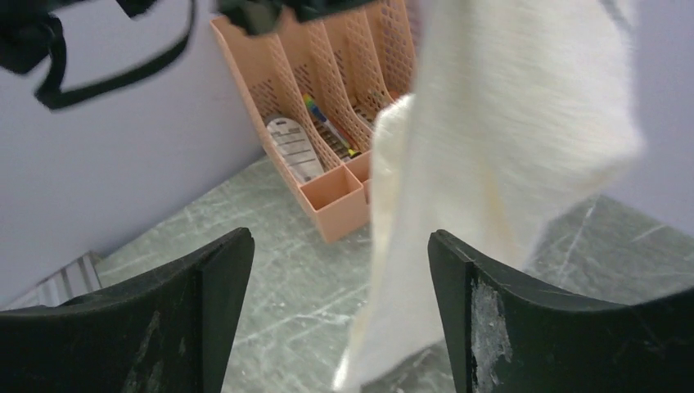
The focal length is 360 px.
- Let me know the depth of the point at [316, 47].
a: 66.1 cm b: 115.6 cm
- a
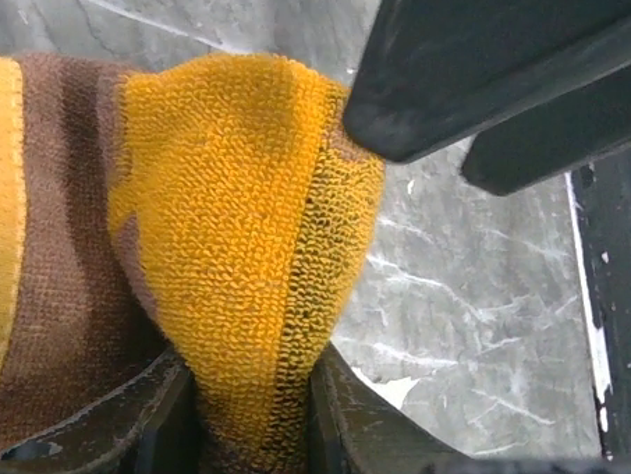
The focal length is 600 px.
- Let me know the depth of the point at [418, 63].
a: 9.0 cm b: 16.2 cm c: 5.0 cm d: 29.1 cm
- a
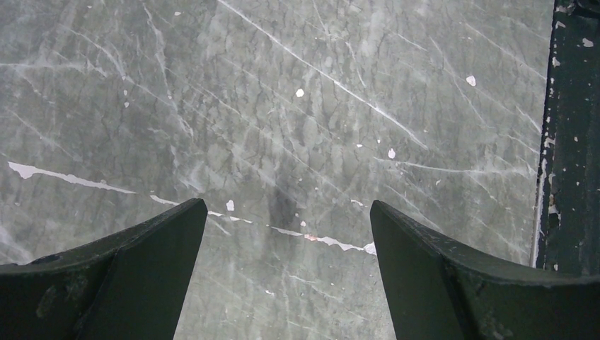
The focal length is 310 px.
- Let me know the depth of the point at [443, 280].
a: 63.5 cm b: 7.7 cm c: 15.6 cm d: 31.5 cm
- b
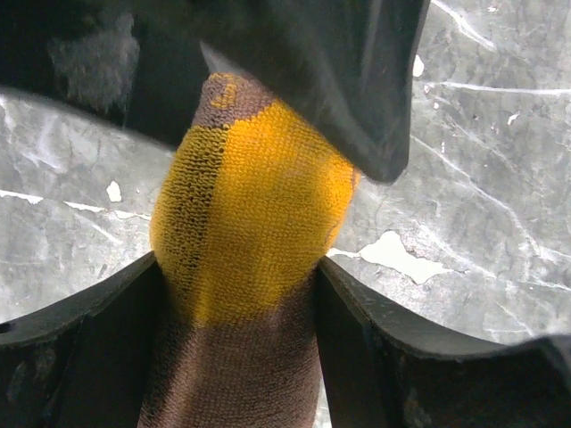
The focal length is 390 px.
- Let me know the depth of the point at [100, 180].
a: 9.0 cm b: 16.6 cm c: 56.4 cm d: 30.6 cm
- b
